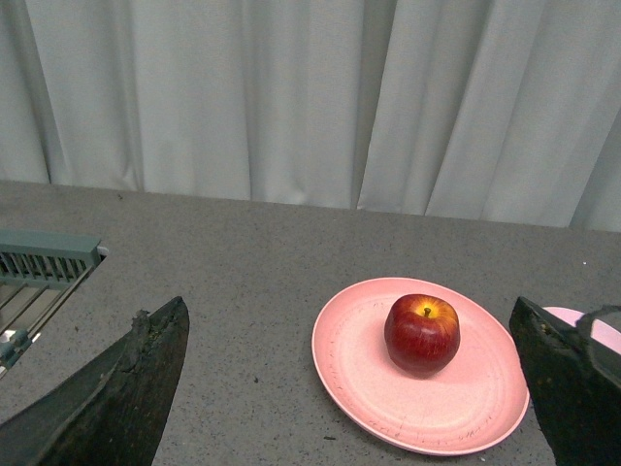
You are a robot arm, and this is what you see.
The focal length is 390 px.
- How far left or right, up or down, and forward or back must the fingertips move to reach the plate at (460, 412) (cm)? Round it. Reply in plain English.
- The three-part move needed to put the fingertips on the plate at (460, 412) is 14 cm to the right, 27 cm down and 17 cm forward.
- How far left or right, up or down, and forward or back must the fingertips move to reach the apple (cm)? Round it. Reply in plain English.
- The three-part move needed to put the fingertips on the apple is 10 cm to the right, 20 cm down and 20 cm forward.
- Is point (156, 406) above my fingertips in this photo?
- No.
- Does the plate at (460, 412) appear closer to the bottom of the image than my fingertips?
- Yes.
